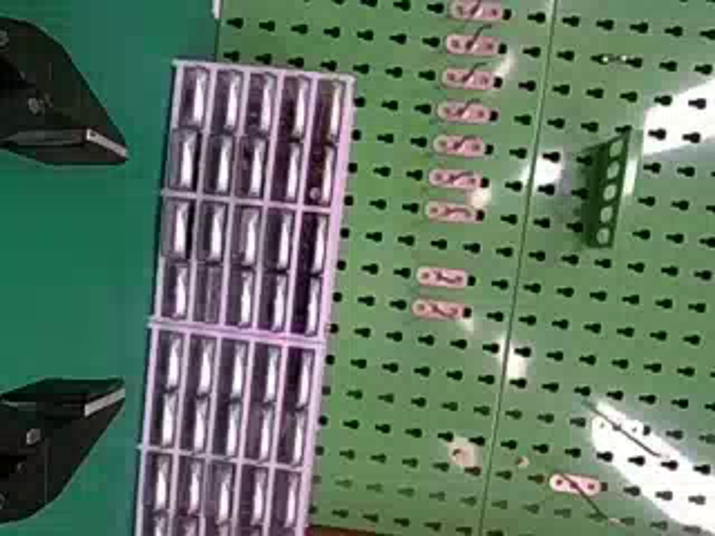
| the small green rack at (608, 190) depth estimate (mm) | 711 |
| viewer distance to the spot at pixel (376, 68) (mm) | 716 |
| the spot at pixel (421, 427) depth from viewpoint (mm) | 737 |
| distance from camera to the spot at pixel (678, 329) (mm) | 722 |
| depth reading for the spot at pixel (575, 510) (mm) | 737 |
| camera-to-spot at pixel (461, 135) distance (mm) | 710 |
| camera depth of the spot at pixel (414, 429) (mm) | 756 |
